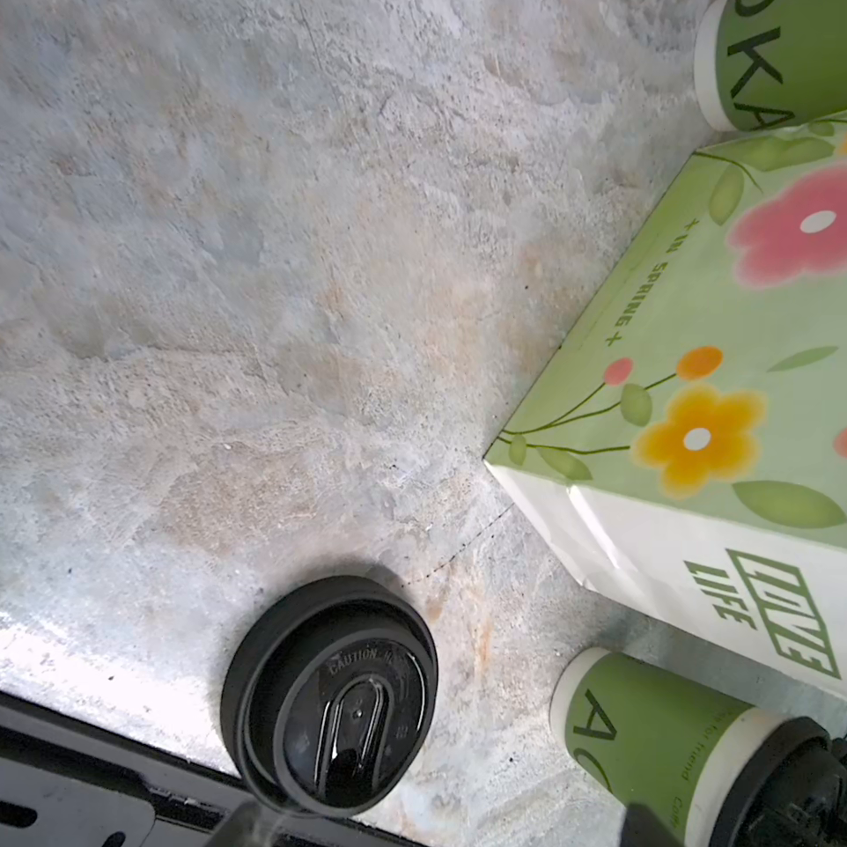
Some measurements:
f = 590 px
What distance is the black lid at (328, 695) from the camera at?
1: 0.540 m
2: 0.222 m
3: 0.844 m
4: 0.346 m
2

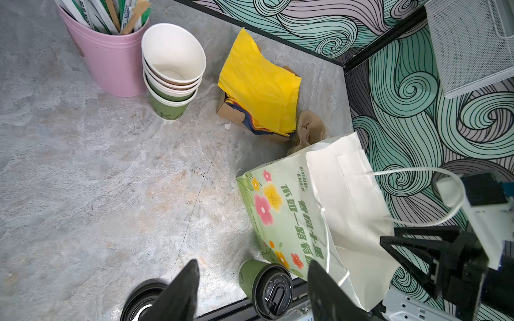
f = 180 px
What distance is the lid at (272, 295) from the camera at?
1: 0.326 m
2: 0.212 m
1

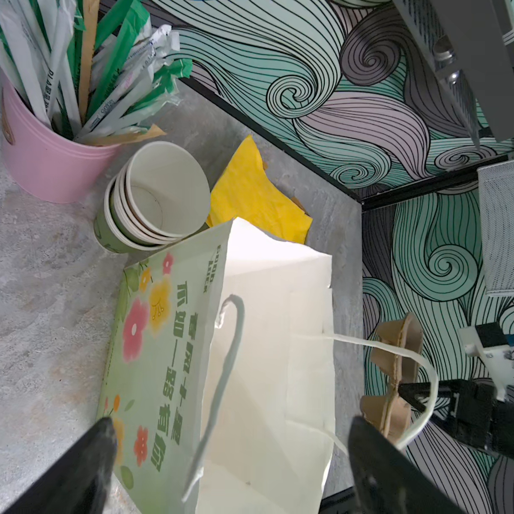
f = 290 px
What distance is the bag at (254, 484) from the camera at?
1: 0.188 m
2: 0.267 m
2

